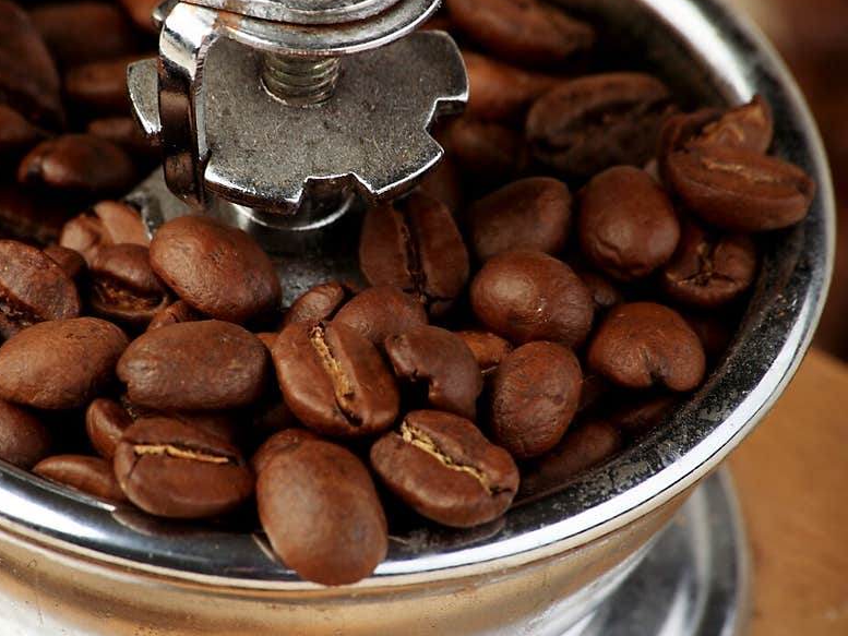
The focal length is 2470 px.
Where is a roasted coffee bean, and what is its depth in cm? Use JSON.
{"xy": [598, 122], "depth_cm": 20.2}
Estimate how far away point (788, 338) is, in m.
0.182
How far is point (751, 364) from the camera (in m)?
0.180
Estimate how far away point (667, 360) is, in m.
0.180
